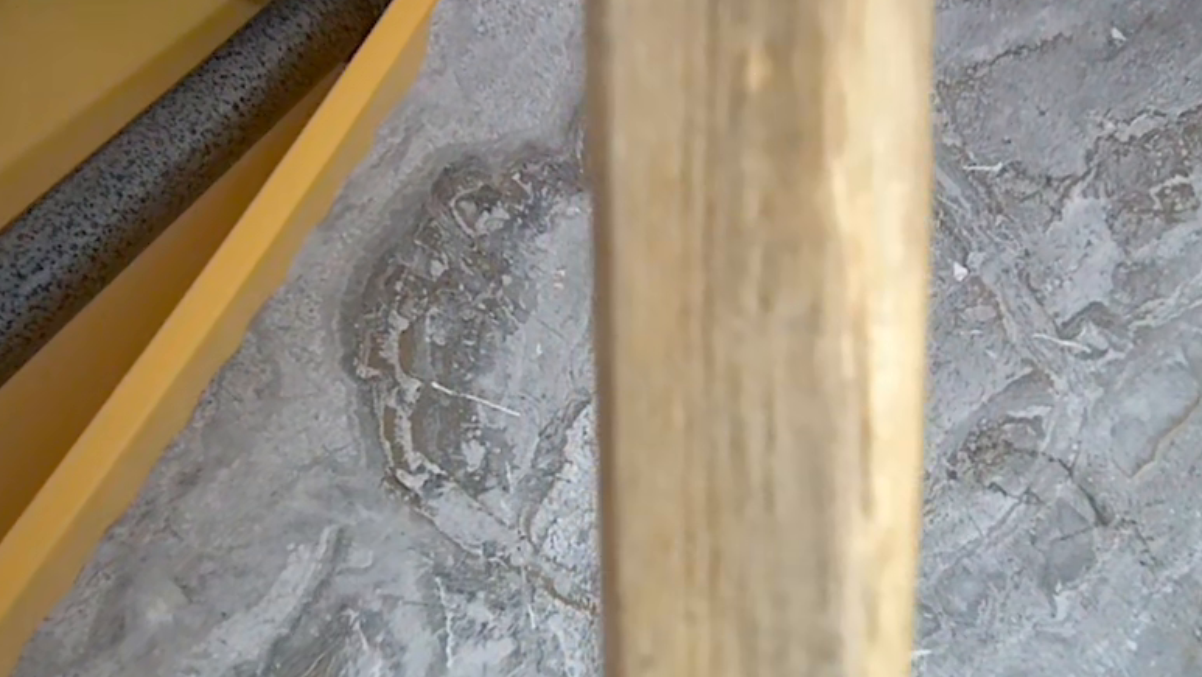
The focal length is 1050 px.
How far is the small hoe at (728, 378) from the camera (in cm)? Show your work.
Actual size: about 2.0 cm
Edges: (596, 378), (925, 378)
Size in the image = 925 - 596 = 329 px
Depth = focal length * actual size / size in the image = 1050 * 2.0 / 329 = 6.4 cm
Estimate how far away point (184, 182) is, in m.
0.258
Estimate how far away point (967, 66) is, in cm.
40.1
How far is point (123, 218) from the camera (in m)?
0.246
